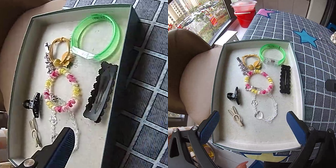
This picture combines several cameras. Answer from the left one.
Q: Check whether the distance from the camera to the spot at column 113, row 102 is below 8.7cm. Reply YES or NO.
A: NO
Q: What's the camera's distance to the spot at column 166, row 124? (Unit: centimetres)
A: 17.1cm
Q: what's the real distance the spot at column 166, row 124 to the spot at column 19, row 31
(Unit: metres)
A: 0.661m
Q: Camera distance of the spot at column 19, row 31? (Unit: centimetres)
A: 63.5cm
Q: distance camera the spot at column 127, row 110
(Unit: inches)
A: 8.0in
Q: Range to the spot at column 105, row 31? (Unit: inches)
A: 9.3in
